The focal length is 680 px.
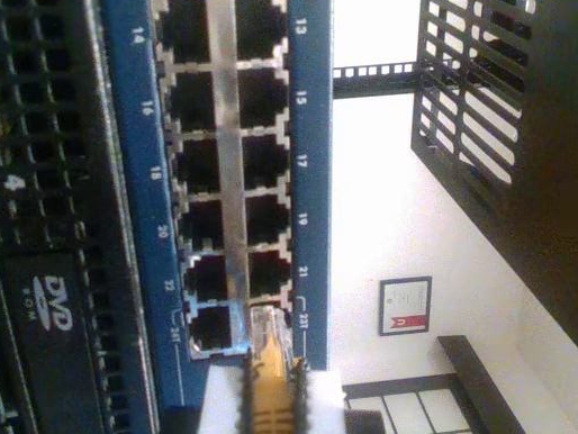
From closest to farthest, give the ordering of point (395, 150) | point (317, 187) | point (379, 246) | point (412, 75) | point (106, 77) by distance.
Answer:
point (106, 77)
point (317, 187)
point (412, 75)
point (395, 150)
point (379, 246)

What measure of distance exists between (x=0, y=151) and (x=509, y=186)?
0.355 meters

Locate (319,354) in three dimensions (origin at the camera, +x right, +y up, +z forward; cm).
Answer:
(0.8, -3.5, 17.3)

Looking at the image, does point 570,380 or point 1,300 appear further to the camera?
point 570,380

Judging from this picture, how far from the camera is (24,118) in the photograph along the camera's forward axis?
0.408 feet

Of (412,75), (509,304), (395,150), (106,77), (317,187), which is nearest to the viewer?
(106,77)

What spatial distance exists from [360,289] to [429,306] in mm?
673

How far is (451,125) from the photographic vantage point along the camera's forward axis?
22.07 inches

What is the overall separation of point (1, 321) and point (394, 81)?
2.753 feet

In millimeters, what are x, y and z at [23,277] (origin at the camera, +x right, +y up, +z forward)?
(-54, -12, 138)

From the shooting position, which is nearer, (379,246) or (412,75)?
(412,75)

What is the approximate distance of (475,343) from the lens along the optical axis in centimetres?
581.0

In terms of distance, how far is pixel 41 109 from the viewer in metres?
0.124

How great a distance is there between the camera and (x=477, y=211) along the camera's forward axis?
0.479 meters

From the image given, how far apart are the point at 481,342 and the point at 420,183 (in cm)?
178.7

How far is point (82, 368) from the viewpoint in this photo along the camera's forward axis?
150 mm

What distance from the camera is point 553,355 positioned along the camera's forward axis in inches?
197.46

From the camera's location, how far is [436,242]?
5.114 meters

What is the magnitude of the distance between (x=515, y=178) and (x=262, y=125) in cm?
30.3

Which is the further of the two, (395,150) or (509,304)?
(509,304)

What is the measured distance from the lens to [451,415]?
5207 mm

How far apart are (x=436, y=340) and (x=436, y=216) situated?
1341mm

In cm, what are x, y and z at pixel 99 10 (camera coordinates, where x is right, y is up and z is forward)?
(-3.5, 3.8, 12.7)
